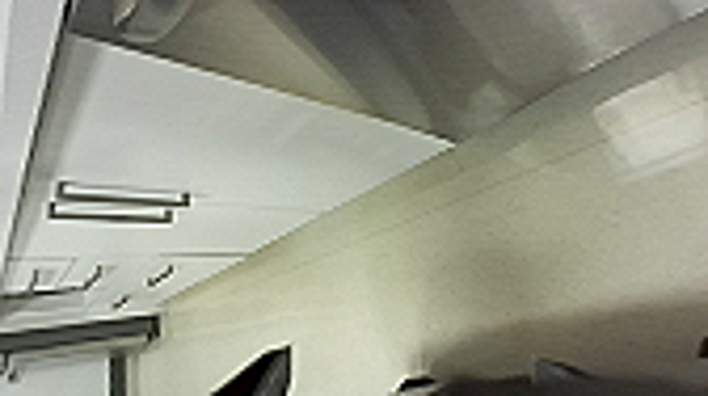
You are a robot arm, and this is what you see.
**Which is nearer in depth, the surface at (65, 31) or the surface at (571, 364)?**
The surface at (65, 31)

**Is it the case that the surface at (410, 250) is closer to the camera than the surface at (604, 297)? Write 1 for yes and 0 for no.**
0

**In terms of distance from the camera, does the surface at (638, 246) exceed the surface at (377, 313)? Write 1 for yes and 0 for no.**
0

